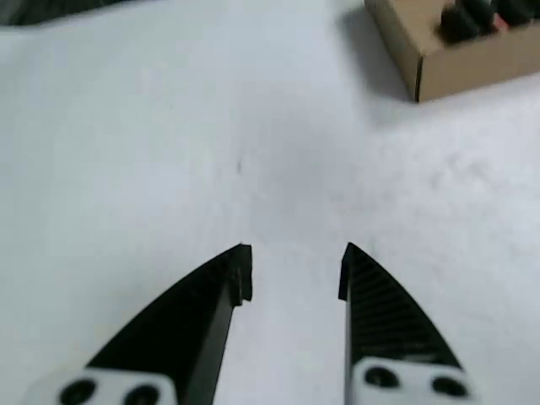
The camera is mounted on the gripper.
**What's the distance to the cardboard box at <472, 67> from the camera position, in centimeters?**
It's 26.1cm away.

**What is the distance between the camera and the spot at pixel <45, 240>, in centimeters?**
About 30.9cm from the camera.

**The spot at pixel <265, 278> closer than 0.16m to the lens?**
No.

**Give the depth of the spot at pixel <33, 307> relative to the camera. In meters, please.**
Somewhere near 0.279m.

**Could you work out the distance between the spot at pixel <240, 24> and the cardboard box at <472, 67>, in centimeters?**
Best guess: 23.4cm.

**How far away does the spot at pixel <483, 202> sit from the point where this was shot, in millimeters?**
Its depth is about 236mm.

